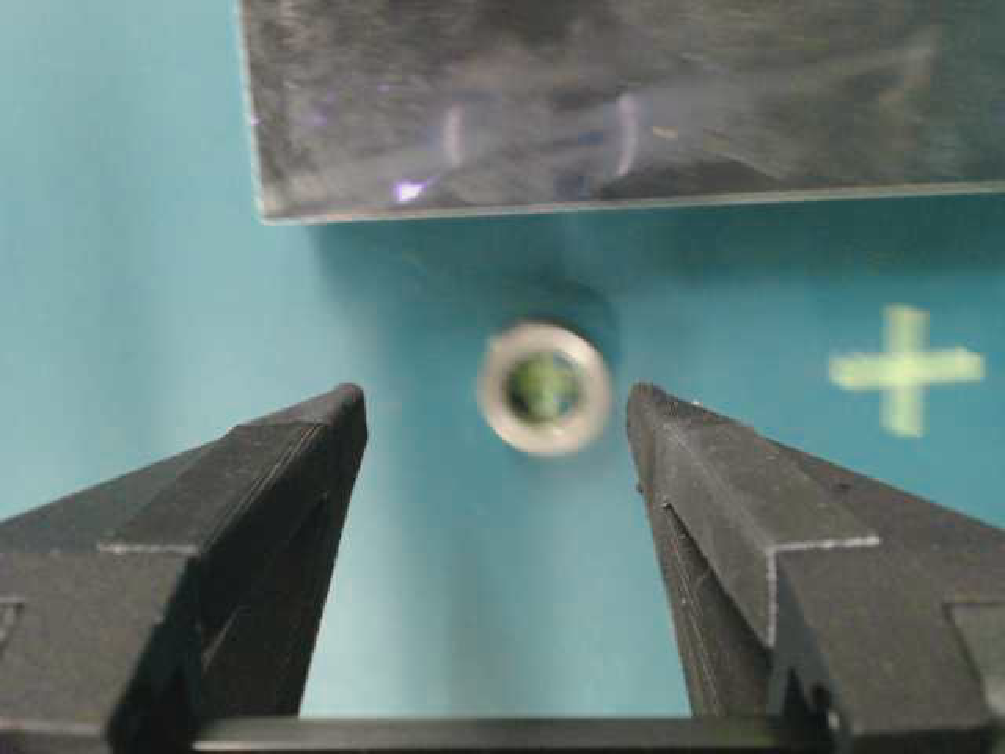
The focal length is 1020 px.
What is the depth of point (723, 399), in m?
0.205
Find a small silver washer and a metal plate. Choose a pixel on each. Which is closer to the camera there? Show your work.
Small silver washer: pixel (544, 387), depth ≈ 20.5 cm
Metal plate: pixel (628, 112), depth ≈ 16.8 cm
Comparison: 16.8 < 20.5
Closer to the camera: metal plate
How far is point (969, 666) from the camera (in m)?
0.072
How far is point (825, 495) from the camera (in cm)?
9.9
